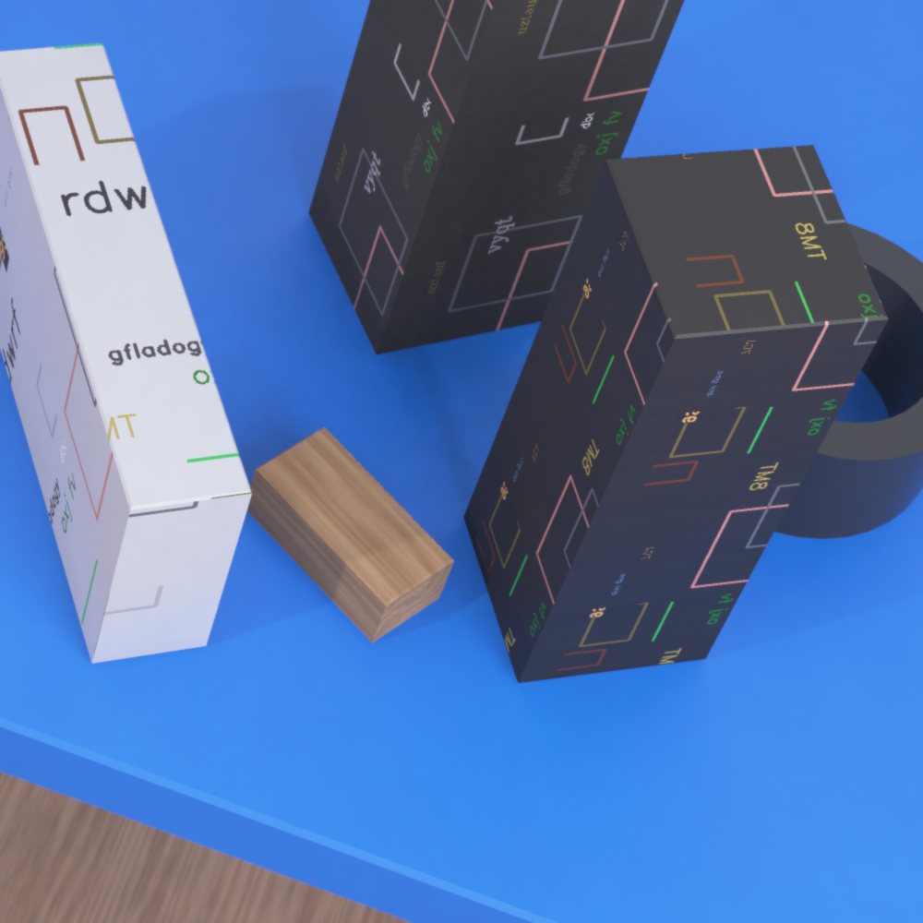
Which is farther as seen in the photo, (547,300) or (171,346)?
(547,300)

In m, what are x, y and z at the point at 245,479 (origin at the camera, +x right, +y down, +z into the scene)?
(-0.065, 0.005, 0.967)

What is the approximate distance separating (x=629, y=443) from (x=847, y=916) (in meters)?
0.190

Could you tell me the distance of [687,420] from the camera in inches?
37.13

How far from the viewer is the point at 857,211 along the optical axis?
121.4 cm

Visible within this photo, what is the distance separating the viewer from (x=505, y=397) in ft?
3.684

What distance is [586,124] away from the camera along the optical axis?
1053 mm

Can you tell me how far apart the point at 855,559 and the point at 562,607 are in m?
0.145

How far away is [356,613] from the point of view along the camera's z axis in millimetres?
1047

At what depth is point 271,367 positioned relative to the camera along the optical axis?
110.7 cm

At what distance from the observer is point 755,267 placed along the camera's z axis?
926 millimetres

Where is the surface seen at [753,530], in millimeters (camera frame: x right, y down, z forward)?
(93, 22, 1010)

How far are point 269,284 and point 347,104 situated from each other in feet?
0.241

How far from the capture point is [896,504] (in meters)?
1.118

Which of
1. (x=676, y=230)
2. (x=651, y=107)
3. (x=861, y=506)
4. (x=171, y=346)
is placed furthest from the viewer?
(x=651, y=107)

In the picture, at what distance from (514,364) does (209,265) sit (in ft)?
0.374

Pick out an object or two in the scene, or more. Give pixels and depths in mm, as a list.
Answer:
- block (348, 533): 1043 mm

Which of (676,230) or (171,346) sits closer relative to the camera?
(676,230)
